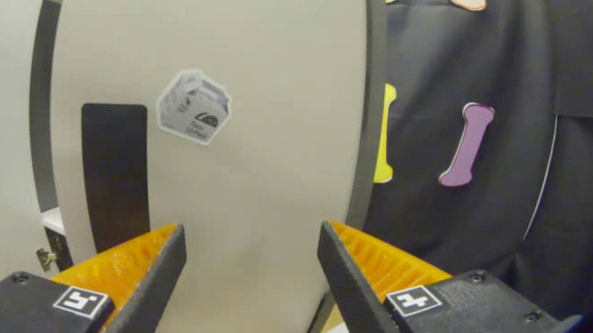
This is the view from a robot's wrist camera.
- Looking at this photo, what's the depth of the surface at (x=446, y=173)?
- Depth: 816 millimetres.
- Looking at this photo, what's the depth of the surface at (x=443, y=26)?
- Depth: 697 millimetres.
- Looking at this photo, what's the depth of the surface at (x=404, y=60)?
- Depth: 737 millimetres.
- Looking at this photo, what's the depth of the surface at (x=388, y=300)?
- Depth: 86 millimetres.
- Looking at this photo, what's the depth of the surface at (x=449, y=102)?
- Depth: 755 millimetres.
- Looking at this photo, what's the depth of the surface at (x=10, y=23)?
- Depth: 205 millimetres.
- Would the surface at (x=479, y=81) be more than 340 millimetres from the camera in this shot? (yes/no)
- Yes.
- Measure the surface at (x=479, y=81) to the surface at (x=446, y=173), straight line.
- Roughly 331 millimetres.
